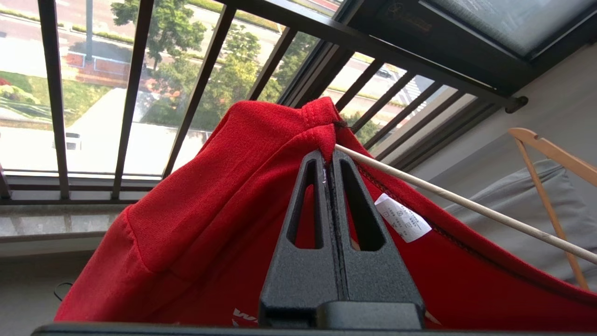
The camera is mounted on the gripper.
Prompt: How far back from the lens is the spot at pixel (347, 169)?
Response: 0.125 meters.

